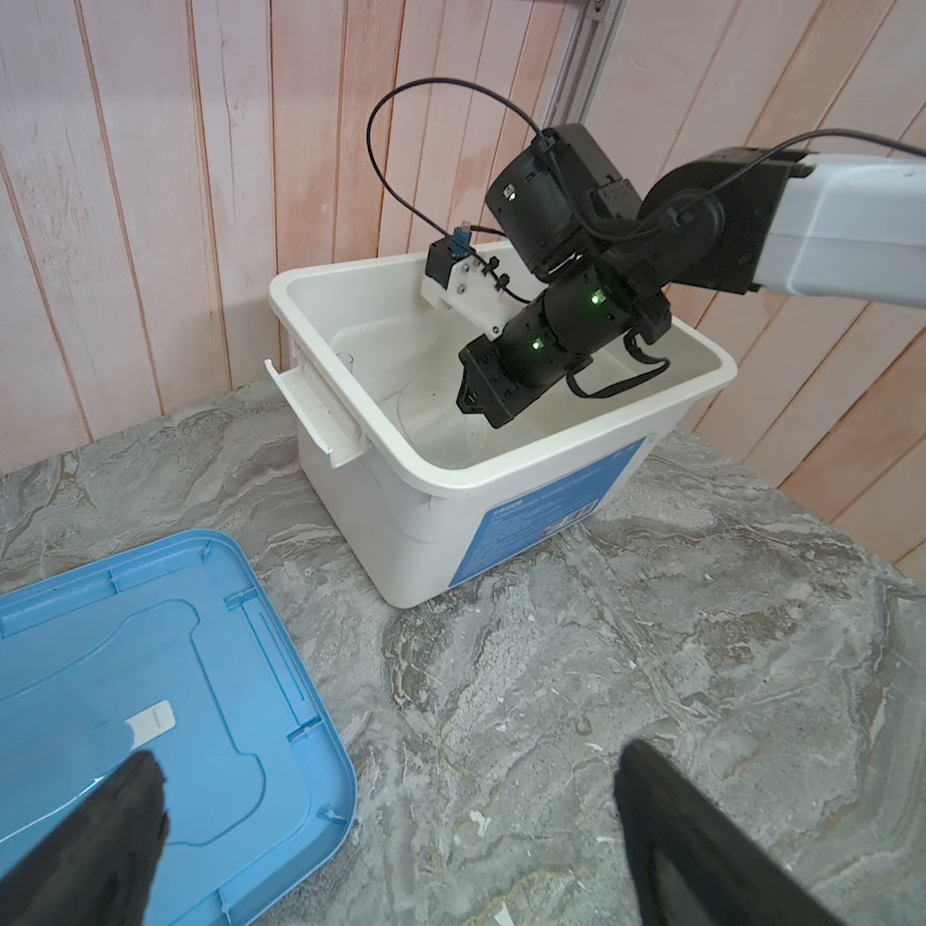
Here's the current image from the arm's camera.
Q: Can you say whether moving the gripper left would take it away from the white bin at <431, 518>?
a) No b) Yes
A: b
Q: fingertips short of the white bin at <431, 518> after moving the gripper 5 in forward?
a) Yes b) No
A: a
